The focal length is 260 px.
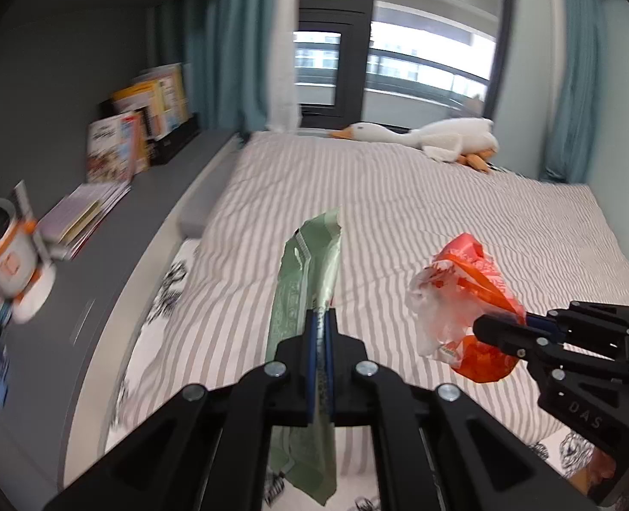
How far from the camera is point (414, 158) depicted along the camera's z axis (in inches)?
35.76

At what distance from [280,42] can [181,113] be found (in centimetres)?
49.2

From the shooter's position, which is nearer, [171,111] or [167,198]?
[167,198]

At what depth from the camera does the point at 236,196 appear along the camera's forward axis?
2.179ft

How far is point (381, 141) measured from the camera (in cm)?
103.8

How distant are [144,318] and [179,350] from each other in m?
0.227

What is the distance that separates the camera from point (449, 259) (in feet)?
0.453

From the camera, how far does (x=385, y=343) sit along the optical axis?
1.343 ft

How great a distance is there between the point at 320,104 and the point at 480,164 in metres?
0.844

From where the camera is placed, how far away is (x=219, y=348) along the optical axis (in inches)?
13.48

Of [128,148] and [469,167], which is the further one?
[469,167]

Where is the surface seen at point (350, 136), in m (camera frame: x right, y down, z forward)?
(0.158, -0.533, 1.088)

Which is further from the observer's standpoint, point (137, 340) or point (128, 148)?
point (128, 148)

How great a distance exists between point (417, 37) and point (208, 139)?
1167mm

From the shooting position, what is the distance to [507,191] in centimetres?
86.3

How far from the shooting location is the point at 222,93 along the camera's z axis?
0.889 metres

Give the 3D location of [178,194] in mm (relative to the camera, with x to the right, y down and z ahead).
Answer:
(-369, -163, 634)

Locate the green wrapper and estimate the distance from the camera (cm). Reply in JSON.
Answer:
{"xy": [306, 270], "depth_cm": 13.8}

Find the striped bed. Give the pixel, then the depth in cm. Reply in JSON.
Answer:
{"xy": [427, 197], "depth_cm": 79.0}
